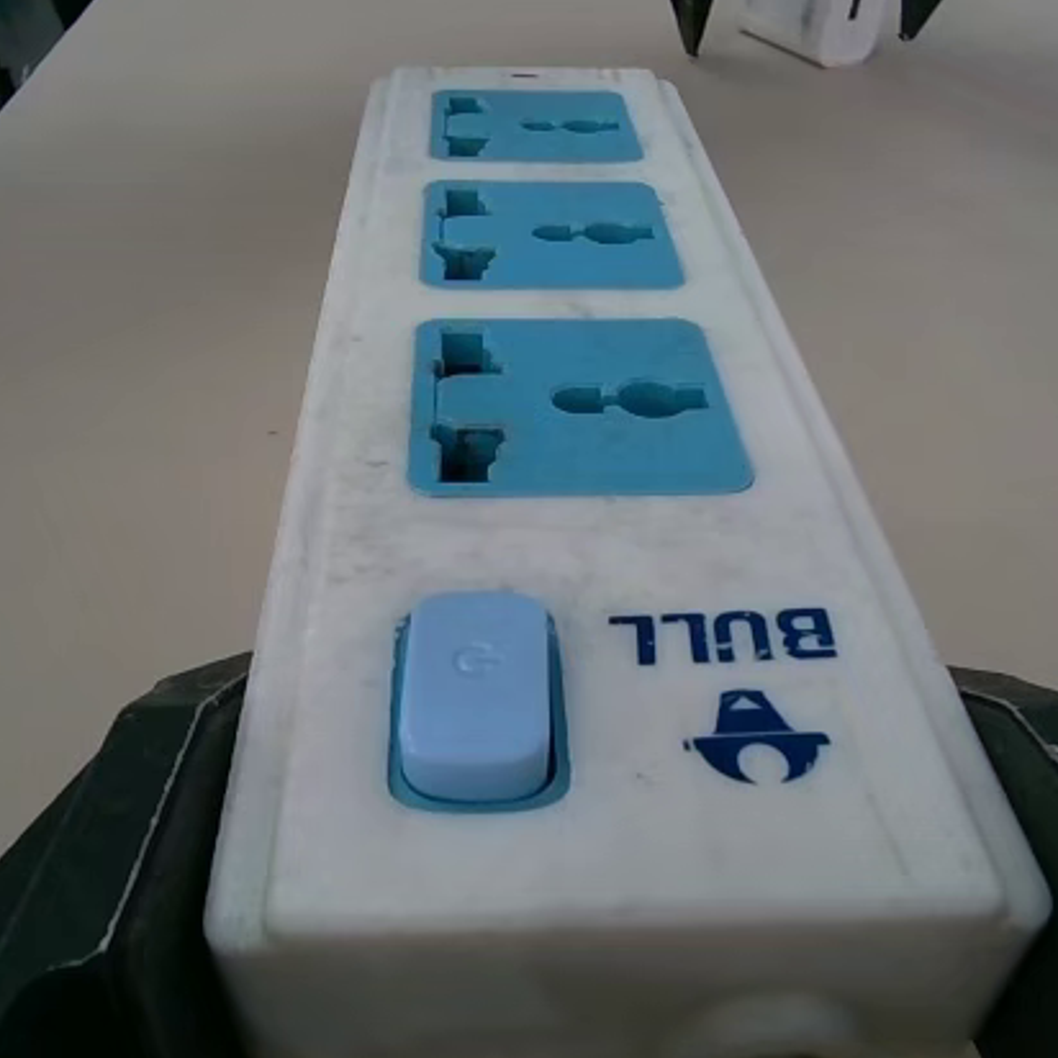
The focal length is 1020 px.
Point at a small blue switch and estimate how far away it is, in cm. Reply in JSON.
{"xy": [476, 697], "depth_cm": 7.1}
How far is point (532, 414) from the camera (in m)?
0.105
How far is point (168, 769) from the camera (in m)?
0.070
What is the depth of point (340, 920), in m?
0.063
